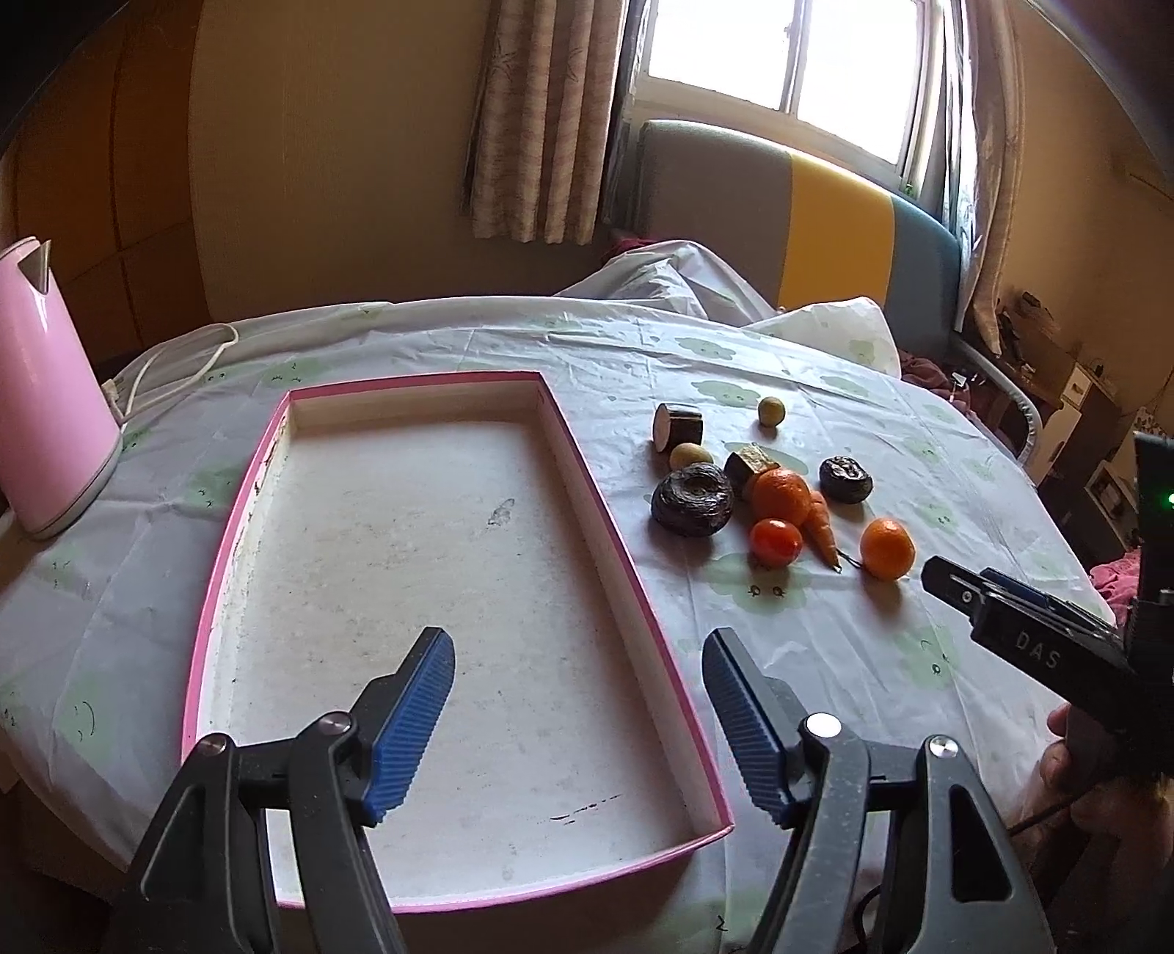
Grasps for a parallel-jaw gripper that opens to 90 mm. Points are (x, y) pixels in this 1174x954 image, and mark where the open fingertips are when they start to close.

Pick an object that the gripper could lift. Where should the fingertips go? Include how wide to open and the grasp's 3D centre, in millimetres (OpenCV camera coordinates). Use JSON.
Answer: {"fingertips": [[831, 520], [924, 602]], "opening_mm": 86, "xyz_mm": [194, 32, 242]}

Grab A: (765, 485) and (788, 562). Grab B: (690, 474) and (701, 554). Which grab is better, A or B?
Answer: B

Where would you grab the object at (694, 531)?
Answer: [[666, 466], [727, 564]]

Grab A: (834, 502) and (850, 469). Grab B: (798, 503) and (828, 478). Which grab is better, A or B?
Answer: A

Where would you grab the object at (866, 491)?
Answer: [[807, 454], [880, 517]]

